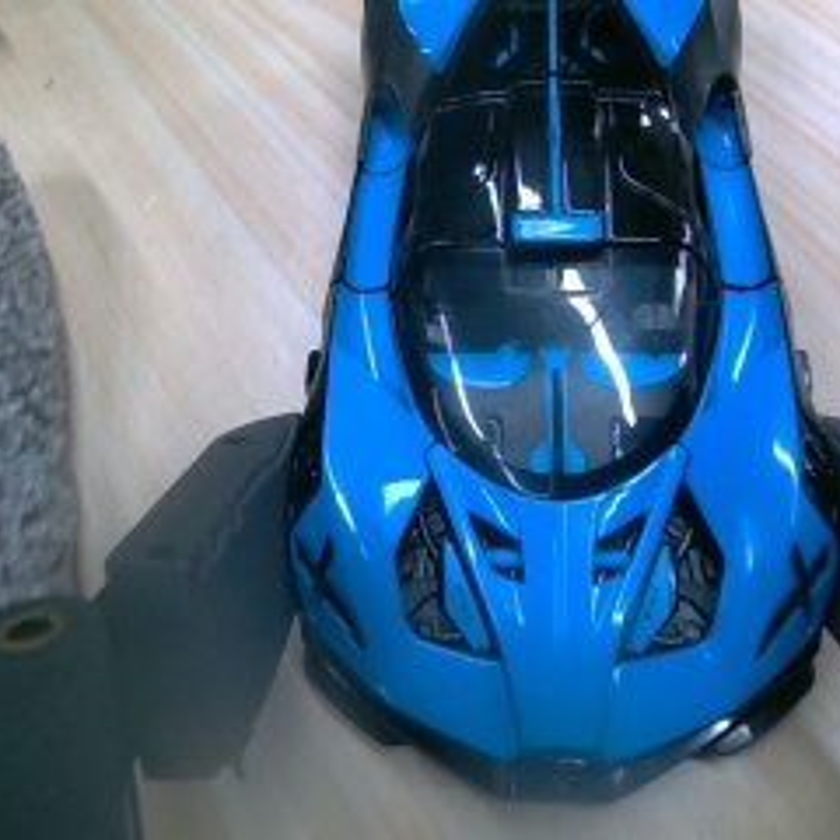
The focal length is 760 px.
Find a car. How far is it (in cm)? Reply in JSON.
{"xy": [561, 547], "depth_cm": 7.5}
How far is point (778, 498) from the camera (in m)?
0.078
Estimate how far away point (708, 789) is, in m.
0.096
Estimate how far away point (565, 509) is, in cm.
7.6
